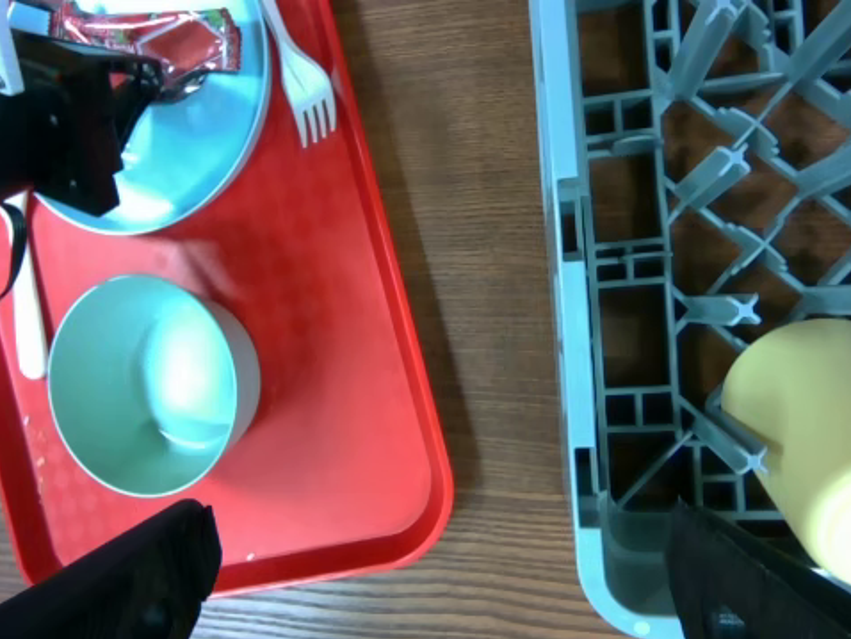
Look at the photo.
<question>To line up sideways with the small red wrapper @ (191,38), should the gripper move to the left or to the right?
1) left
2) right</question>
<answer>1) left</answer>
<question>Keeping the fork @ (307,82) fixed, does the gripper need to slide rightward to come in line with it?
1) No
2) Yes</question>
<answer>1) No</answer>
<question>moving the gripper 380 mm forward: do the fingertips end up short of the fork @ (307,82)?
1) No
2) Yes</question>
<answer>1) No</answer>
